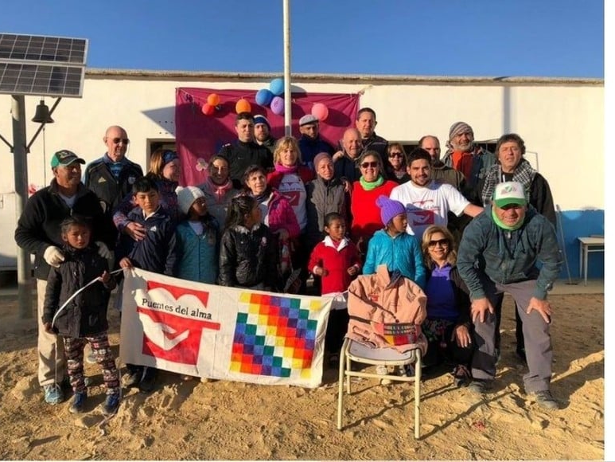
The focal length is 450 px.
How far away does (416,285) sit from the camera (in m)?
3.60

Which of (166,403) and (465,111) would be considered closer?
(166,403)

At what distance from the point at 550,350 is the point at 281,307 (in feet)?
7.06

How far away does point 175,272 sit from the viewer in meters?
3.67

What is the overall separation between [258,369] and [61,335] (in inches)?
59.3

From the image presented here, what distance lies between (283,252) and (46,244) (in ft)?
6.02

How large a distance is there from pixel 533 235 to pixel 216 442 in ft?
9.14

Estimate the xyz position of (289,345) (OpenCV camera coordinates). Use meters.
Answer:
(-0.14, 0.90, 3.52)

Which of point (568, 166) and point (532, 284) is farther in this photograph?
point (568, 166)

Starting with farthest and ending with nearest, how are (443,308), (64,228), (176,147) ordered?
(176,147) > (443,308) > (64,228)

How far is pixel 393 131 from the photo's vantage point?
27.1 feet

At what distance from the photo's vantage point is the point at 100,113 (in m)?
7.55

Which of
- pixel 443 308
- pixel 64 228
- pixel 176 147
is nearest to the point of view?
pixel 64 228

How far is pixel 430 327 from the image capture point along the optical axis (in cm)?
386

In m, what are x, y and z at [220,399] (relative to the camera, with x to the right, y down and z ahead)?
(-0.68, 1.32, 3.49)

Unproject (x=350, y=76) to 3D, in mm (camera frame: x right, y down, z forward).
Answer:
(759, -2739, 7941)

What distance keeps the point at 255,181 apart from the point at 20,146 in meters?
3.33

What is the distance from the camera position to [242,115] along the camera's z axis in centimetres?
472

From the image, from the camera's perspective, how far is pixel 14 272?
8.02 m

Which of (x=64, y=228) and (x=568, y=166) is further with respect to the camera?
(x=568, y=166)

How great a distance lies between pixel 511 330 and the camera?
5.41 meters

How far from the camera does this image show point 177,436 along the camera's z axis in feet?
9.86

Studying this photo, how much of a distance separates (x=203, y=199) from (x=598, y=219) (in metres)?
8.21
